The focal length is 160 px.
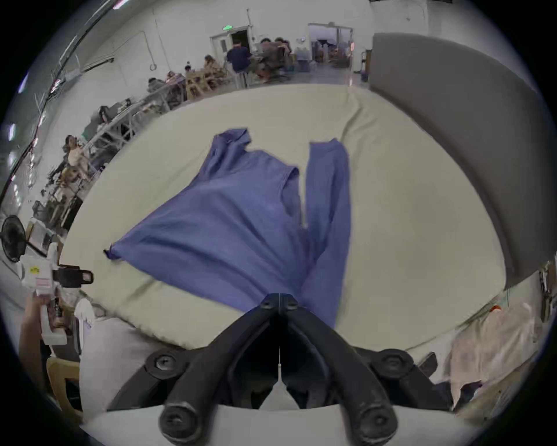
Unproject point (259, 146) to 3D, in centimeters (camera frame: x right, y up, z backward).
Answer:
(-5.4, 22.3, -44.5)

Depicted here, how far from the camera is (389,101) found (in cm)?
68.8

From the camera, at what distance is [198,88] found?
320.2 cm

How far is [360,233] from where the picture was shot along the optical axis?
0.27 m

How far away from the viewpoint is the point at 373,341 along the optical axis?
0.593ft

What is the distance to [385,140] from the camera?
1.390 feet

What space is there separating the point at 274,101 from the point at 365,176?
0.66 metres

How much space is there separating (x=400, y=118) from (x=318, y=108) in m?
0.41

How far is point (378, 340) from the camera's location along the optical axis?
17.9 cm

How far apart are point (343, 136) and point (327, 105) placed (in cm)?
31.8

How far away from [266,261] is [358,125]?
22.20 inches

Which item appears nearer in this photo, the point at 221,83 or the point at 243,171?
the point at 243,171

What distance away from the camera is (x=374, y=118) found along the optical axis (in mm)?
519

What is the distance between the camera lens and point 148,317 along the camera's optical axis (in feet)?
0.74

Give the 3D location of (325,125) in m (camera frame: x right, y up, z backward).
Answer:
(0.163, 0.336, -0.488)

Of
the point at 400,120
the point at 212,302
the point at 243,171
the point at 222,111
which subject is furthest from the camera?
the point at 222,111

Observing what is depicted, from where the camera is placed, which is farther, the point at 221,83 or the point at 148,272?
the point at 221,83

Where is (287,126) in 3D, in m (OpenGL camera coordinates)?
(0.030, 0.330, -0.502)

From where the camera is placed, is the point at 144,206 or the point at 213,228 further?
the point at 144,206

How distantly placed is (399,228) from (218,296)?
352mm

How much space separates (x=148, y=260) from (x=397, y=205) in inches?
21.60

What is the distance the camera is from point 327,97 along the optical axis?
2.248ft

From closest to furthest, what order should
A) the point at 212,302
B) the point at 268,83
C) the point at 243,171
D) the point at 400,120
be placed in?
the point at 212,302
the point at 243,171
the point at 400,120
the point at 268,83
